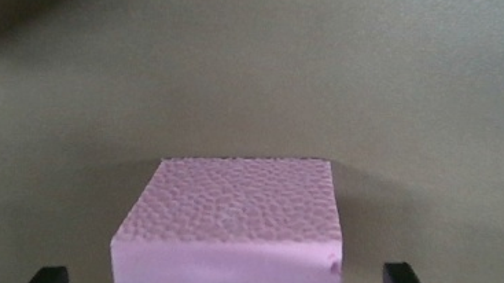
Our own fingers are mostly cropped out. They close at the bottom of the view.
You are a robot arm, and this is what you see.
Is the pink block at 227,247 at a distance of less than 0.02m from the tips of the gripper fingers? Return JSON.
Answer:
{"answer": false}
